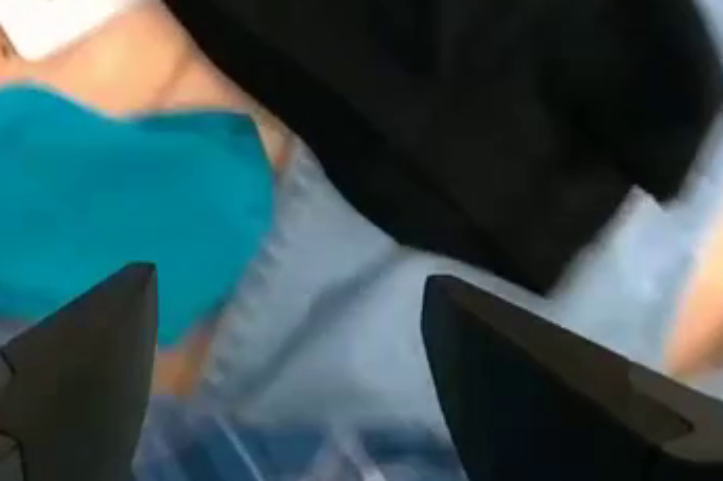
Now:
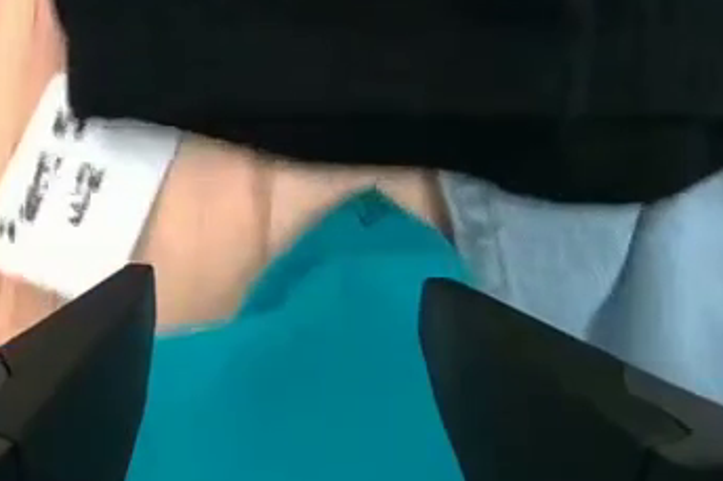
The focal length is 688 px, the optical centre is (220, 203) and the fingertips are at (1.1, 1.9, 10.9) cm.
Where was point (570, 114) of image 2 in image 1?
[396, 141]
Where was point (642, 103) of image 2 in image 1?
[437, 170]
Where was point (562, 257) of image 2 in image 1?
[333, 236]
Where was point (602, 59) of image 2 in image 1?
[432, 123]
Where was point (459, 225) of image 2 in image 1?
[287, 179]
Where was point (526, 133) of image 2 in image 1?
[362, 139]
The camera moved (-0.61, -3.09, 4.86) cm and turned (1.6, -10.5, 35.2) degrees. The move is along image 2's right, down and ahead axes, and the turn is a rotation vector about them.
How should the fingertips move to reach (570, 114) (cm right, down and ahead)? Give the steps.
Match in image 1: (396, 141)
Lens distortion: small
With the camera's turn undone = (396, 141) rotated by (-1.6, 10.5, -35.2) degrees = (461, 22)
Shift in x = 461 − 570 = -109 px
Pixels from centre = 461 − 220 = 241 px
Depth = (focal length × move right − pixels from centre × move ahead) / shift = (688 × (-0.61) − 241 × 4.86) / (-109) = (-419.68 − 1171.26) / (-109) = -1590.94 / (-109) = 14.6 cm
Right of the camera = (x − centre x) × depth / focal length = (570 − 220) × 14.6 / 688 = 7.4 cm
Down from the camera = (y − centre y) × depth / focal length = (114 − 203) × 14.6 / 688 = -1.9 cm
From the fingertips = (right, down, depth) − fingertips = (7.4, -1.9, 14.6) − (1.1, 1.9, 10.9) = (6.3, -3.8, 3.7) cm
Would closing now pinch that exact spot? no
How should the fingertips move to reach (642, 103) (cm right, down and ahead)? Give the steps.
Match in image 1: (437, 170)
Lens distortion: small
With the camera's turn undone = (437, 170) rotated by (-1.6, 10.5, -35.2) degrees = (517, 20)
Shift in x = 517 − 642 = -125 px
Pixels from centre = 517 − 220 = 297 px
Depth = (focal length × move right − pixels from centre × move ahead) / shift = (688 × (-0.61) − 297 × 4.86) / (-125) = (-419.68 − 1443.42) / (-125) = -1863.1 / (-125) = 14.9 cm
Right of the camera = (x − centre x) × depth / focal length = (642 − 220) × 14.9 / 688 = 9.1 cm
Down from the camera = (y − centre y) × depth / focal length = (103 − 203) × 14.9 / 688 = -2.2 cm
From the fingertips = (right, down, depth) − fingertips = (9.1, -2.2, 14.9) − (1.1, 1.9, 10.9) = (8.0, -4.1, 4.0) cm
Would closing now pinch that exact spot? no
